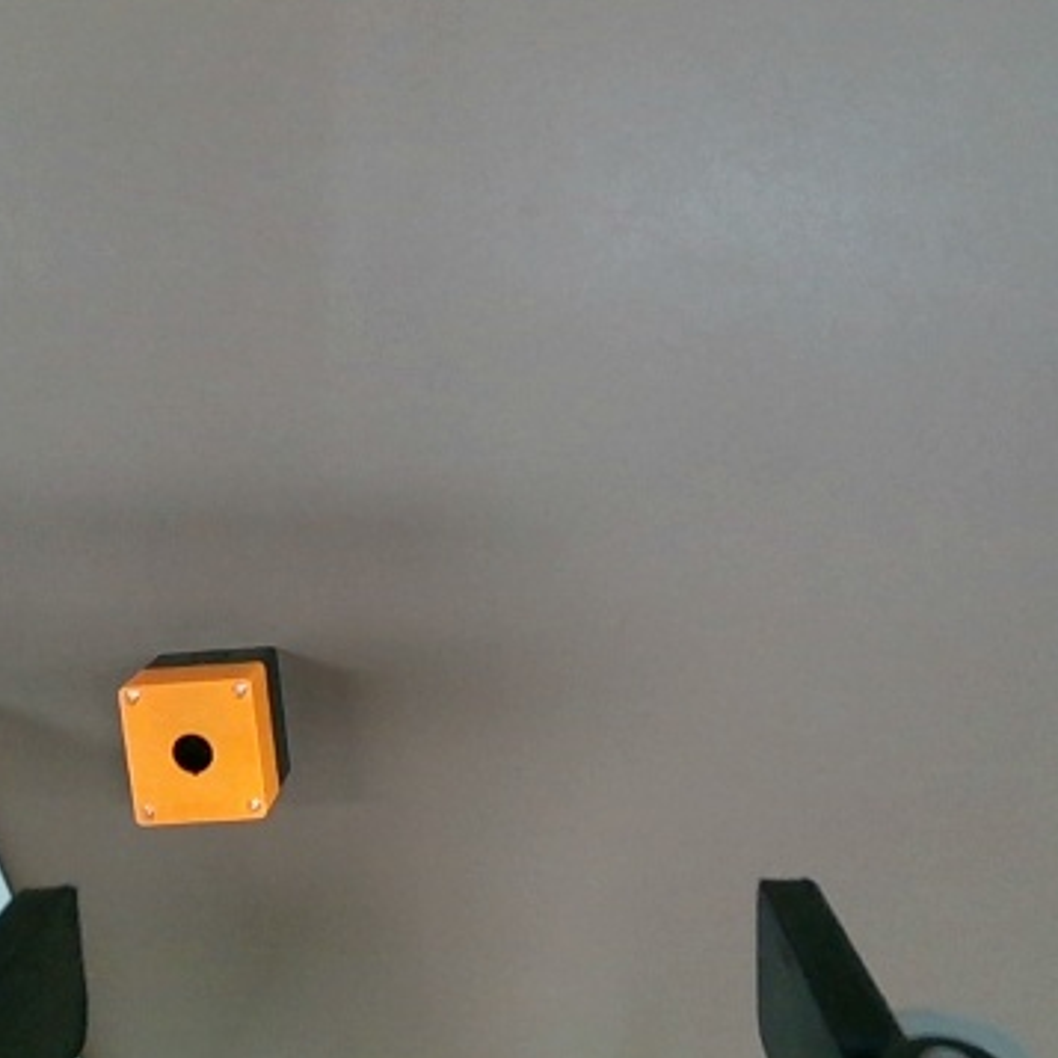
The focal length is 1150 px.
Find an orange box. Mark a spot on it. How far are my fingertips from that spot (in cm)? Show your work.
Where the fingertips would meet: at (420, 899), depth ≈ 16.4 cm
Orange box: at (203, 715), depth ≈ 60.7 cm
Forward = object depth − fingertip depth = 60.7 − 16.4 = 44.3 cm
Right of the fingertips ≈ -14.4 cm
Down from the fingertips ≈ 6.4 cm
Total distance = √(forward² + right² + down²) = √(44.3² + (-14.4)² + 6.4²) = 47.0 cm
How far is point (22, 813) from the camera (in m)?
0.69
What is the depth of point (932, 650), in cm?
64.6
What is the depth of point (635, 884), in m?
0.68
